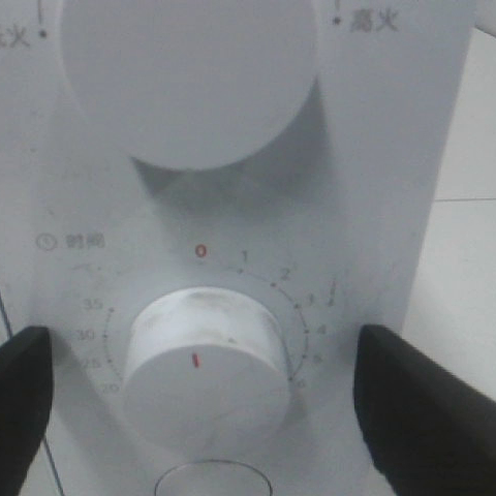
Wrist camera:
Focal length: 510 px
**What's the camera's distance to the knob at (207, 392)? In cm, please. No need to be exact.**
~11 cm

